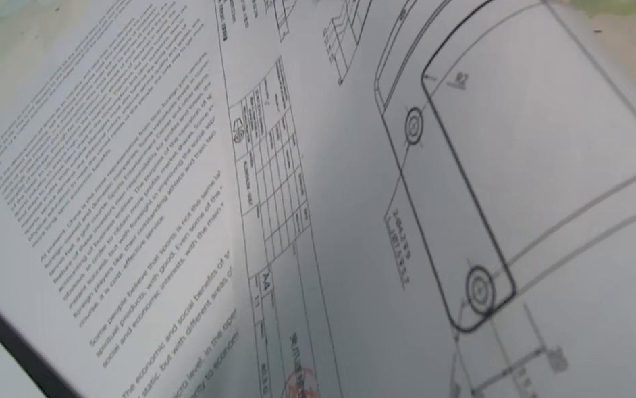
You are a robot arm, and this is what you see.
The actual distance between point [481, 160] and point [406, 250] is close to 3.1cm.
The range from the camera to point [258, 22] is 23.2cm.
The distance between the lens and point [464, 22] is 9.1cm.
Point [104, 277] sits 21.7cm from the camera.
A string stretched from point [464, 22] to point [485, 63] would measure 1.2cm.
Point [406, 250] lies at roughly 10.5cm from the camera.
The distance from the camera to point [485, 63] is 8.4cm.
